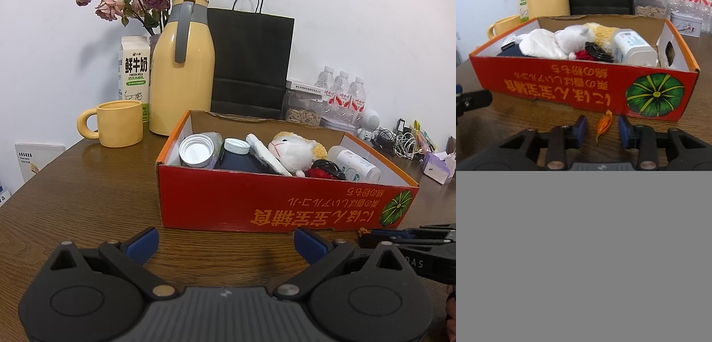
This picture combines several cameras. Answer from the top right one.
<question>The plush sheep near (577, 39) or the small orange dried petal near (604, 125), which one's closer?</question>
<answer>small orange dried petal</answer>
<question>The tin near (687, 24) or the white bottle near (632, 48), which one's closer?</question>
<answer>white bottle</answer>
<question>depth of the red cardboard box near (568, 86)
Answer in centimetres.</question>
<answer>16.8</answer>
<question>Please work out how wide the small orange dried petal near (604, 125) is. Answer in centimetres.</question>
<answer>1.3</answer>
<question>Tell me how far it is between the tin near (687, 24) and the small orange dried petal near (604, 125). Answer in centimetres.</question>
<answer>43.4</answer>
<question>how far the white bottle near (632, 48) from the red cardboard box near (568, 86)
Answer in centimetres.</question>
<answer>8.6</answer>
